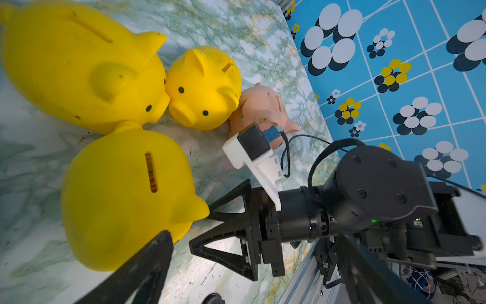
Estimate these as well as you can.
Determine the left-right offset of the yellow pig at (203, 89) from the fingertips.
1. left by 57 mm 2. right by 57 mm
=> 1
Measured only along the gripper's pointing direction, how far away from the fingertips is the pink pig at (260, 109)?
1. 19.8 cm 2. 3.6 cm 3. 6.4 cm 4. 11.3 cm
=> 1
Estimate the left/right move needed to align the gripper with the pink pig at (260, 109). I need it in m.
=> Right by 0.016 m.
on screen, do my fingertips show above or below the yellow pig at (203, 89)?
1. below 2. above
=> 1
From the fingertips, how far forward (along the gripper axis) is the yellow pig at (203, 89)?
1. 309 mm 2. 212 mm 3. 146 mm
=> 3
